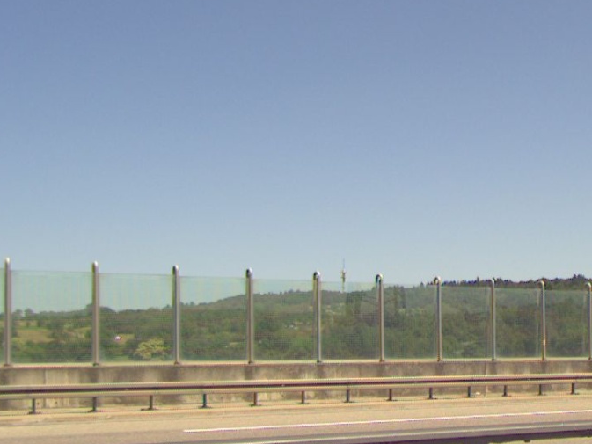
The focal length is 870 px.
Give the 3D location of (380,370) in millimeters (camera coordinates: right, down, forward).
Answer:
(2350, 3975, 23999)

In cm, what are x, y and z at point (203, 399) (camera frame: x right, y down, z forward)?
(-231, 435, 2240)

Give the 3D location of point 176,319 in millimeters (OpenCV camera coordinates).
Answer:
(-3082, 2486, 23534)

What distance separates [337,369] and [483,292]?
5696mm

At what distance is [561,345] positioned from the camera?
27886 millimetres

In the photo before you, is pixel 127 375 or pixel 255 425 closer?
pixel 255 425

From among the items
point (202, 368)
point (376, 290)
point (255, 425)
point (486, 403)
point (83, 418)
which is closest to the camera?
point (255, 425)

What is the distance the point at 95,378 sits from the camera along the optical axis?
21.4 meters

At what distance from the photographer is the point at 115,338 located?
2306 cm

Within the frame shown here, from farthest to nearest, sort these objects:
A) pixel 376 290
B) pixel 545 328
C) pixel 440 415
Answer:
1. pixel 545 328
2. pixel 376 290
3. pixel 440 415

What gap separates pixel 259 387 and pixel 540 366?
8.79 m

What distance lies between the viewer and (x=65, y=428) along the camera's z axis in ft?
52.9

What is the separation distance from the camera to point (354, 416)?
1773cm

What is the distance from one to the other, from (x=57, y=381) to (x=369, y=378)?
7.99 metres

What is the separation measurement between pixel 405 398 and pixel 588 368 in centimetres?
719

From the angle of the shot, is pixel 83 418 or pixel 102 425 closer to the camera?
pixel 102 425

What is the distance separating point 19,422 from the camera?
711 inches

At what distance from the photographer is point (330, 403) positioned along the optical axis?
2202cm

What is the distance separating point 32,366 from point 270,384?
5.98m

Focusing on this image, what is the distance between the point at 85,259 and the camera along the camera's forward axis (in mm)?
23037

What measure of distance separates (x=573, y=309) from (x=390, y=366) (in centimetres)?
763

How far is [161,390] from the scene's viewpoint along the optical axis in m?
23.1

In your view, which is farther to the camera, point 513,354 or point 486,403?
point 513,354
